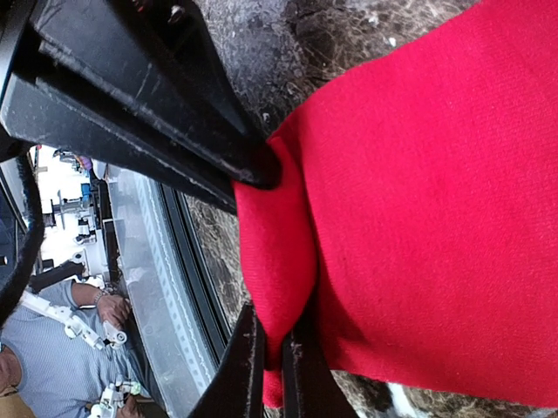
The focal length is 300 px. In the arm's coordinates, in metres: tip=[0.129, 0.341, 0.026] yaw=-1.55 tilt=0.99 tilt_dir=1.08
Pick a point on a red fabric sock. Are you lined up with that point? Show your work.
Red fabric sock: pixel (411, 212)
Going straight down, the gripper lands at: (305, 303)
Offset right in the picture ≈ 0.031 m
Offset up in the picture ≈ 0.033 m
Picture right, in the arm's axes = (cos(yaw), sin(yaw)) = (cos(-1.55), sin(-1.55)) = (0.021, -1.000)
Picture up, in the arm's axes = (-sin(yaw), cos(yaw)) = (1.000, 0.021)
Move = offset right × picture right + offset up × picture up = 0.031 × (0.021, -1.000) + 0.033 × (1.000, 0.021) = (0.034, -0.030) m
New position = tip + move = (0.129, 0.341) + (0.034, -0.030) = (0.163, 0.311) m
Length of the move = √(0.034² + (-0.030)²) = 0.045 m
Lined up (within 0.02 m)? 0.045 ≥ 0.02, so no
